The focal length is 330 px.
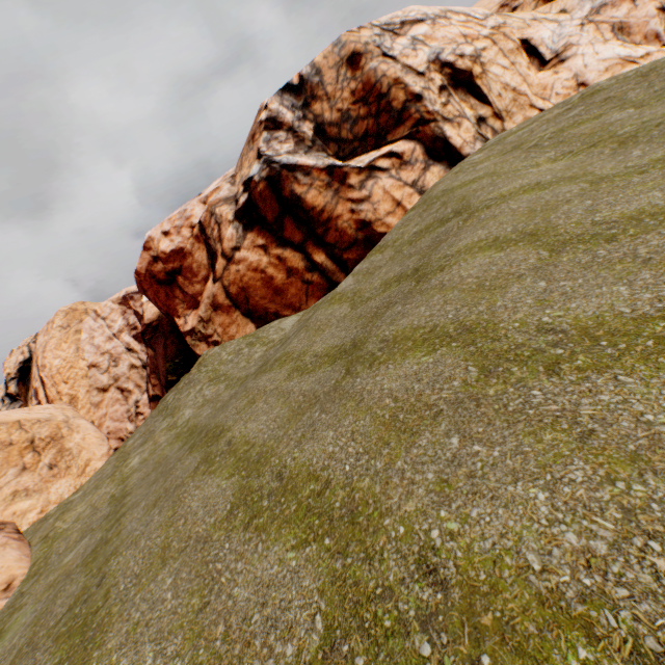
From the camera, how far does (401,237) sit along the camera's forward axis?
43.4 ft

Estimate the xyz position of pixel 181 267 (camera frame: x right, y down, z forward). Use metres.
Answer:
(-11.68, -5.02, 25.69)

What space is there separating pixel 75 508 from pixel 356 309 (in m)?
16.1

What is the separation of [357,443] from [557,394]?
239cm

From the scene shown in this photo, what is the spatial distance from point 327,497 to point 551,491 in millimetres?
2395

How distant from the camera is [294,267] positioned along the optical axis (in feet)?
67.9

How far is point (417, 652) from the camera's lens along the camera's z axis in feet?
7.09

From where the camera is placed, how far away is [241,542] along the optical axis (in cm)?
429

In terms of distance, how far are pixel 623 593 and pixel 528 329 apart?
3.06 meters

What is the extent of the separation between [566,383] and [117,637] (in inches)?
239

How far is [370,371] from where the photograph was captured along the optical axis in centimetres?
595

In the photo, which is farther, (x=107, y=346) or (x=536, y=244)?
(x=107, y=346)

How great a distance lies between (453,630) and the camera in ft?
7.02

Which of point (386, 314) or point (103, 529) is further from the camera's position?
point (103, 529)

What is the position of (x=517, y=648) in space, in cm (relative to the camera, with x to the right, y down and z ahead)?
(105, 179, 188)

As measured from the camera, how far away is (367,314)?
358 inches

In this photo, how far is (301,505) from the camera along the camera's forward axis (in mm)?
4148

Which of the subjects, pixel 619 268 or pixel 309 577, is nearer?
pixel 309 577

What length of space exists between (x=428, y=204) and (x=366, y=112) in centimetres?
976

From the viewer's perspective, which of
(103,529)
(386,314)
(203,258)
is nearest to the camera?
(386,314)

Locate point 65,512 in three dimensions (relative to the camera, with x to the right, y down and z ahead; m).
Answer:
(-12.61, 8.53, 15.73)

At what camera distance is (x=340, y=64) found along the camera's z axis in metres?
20.3

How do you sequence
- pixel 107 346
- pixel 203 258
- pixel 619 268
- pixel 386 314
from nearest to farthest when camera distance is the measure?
1. pixel 619 268
2. pixel 386 314
3. pixel 203 258
4. pixel 107 346
